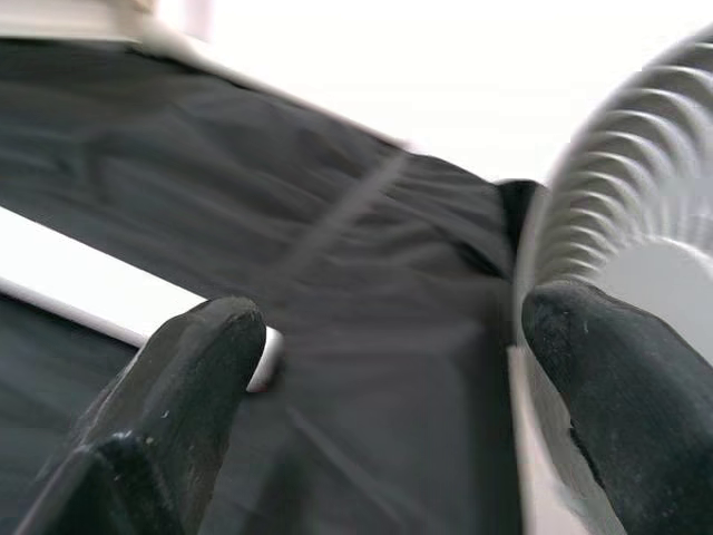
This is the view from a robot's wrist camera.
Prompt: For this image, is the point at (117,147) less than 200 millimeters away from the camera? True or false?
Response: false

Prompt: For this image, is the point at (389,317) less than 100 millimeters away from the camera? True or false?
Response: false

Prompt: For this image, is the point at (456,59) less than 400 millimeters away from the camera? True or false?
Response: false

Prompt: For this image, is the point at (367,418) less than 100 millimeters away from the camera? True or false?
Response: false

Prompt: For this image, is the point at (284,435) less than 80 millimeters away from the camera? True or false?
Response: false

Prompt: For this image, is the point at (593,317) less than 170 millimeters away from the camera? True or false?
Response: true

